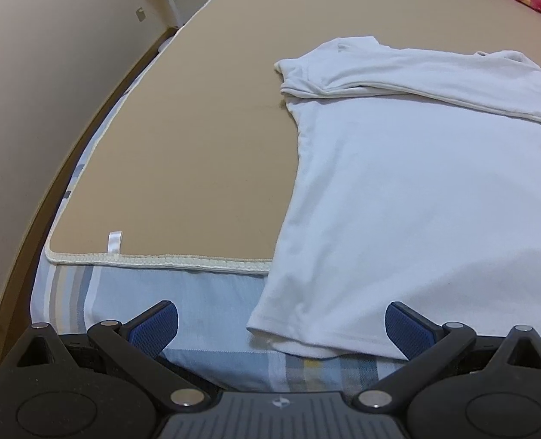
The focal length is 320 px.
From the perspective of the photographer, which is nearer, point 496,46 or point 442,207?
point 442,207

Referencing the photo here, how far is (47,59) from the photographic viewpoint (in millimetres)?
1112

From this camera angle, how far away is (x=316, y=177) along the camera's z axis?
1.211 ft

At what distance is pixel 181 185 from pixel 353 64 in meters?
0.35

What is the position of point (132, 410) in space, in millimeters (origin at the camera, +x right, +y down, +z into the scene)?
(-28, 38, 52)

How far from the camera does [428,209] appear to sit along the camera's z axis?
12.18 inches

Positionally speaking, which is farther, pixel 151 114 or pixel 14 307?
pixel 14 307

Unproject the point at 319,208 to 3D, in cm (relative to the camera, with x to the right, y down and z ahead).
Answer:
(5.3, -1.2, 34.2)

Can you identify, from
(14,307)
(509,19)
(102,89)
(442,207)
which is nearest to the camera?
(442,207)

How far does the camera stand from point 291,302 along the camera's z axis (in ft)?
0.98

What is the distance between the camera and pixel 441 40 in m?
0.54

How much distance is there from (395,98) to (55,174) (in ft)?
4.89

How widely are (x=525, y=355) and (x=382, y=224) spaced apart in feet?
0.83

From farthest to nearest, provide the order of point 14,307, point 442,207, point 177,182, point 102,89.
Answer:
point 102,89, point 14,307, point 177,182, point 442,207

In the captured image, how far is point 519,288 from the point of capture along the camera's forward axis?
24.8 centimetres

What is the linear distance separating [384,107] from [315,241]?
0.24m

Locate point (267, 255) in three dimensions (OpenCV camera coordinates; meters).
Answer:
(-0.004, 0.038, 0.331)

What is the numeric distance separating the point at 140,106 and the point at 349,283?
542 mm

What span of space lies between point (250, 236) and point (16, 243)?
4.240 ft

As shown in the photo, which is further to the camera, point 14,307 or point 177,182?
point 14,307

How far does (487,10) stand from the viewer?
64.8 centimetres

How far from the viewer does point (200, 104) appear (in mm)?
531

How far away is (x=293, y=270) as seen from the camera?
1.030 feet
